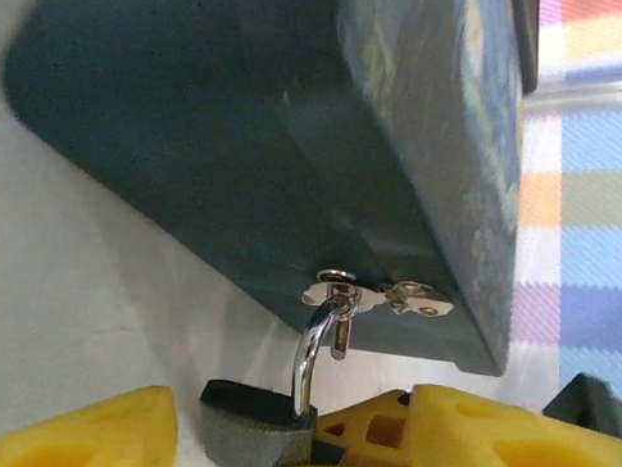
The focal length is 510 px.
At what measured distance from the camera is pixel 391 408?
0.496 feet

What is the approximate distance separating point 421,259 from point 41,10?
89 mm

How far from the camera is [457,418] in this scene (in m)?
0.077

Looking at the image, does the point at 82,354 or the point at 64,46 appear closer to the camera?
the point at 64,46

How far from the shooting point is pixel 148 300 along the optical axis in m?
0.130

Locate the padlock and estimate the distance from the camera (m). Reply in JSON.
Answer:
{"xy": [257, 430], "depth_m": 0.132}

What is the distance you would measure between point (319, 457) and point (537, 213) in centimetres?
74.0

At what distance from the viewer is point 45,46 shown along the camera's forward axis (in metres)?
0.084

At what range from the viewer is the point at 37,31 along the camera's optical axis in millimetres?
86

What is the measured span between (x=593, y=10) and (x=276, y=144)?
0.699 m

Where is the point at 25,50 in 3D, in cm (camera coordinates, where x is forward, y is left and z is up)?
(8.7, 5.2, 3.3)

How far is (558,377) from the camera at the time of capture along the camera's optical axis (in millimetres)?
724

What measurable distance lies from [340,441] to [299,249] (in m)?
0.061

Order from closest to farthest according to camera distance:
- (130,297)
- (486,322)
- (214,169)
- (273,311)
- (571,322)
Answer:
1. (214,169)
2. (130,297)
3. (486,322)
4. (273,311)
5. (571,322)

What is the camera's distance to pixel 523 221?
2.613 feet

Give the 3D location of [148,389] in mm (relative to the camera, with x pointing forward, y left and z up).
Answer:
(86, 28, -27)

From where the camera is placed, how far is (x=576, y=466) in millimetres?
69

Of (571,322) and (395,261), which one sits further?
(571,322)
